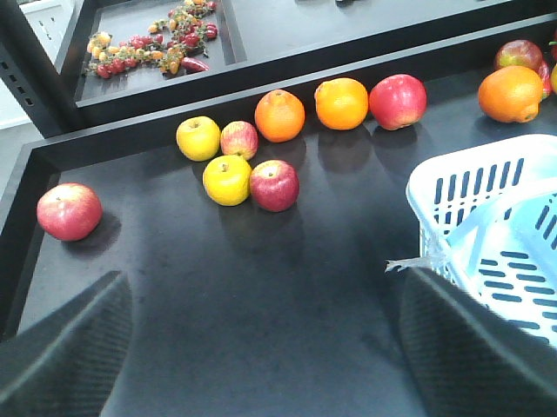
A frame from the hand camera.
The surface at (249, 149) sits 29.2 inches from the camera.
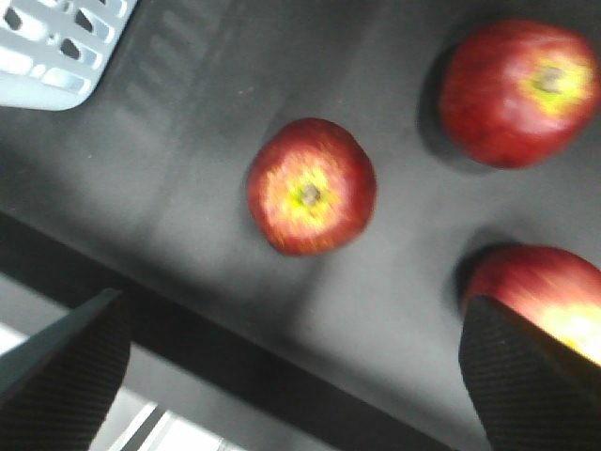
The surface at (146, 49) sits 11.7 inches from the camera.
